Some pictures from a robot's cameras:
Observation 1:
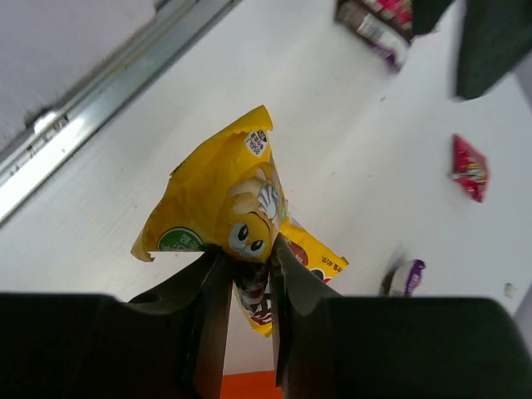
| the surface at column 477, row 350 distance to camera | 3.0 cm |
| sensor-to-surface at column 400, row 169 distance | 46.2 cm |
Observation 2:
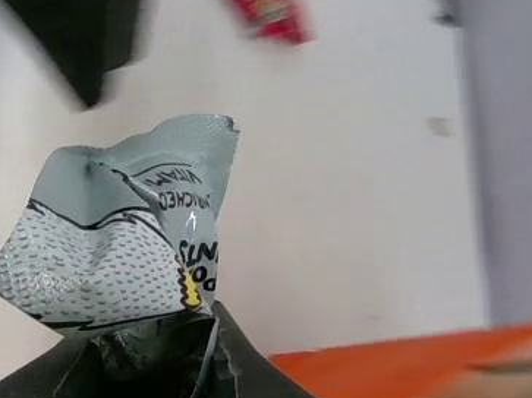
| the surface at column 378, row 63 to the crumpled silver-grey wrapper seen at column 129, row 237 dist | 65.0 cm |
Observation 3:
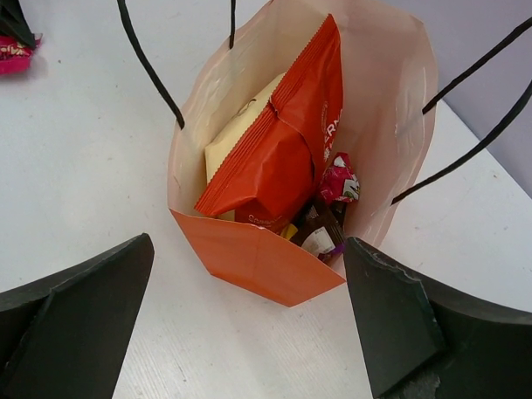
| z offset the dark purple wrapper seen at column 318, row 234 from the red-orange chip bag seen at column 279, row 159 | 6.2 cm |
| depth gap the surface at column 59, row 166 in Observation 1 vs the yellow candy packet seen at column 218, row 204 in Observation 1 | 18.3 cm |
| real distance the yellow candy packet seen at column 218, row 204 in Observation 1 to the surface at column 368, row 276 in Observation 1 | 38.7 cm |
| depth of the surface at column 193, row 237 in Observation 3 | 24.2 cm |
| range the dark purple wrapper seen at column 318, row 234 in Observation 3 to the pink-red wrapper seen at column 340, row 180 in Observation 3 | 7.0 cm |
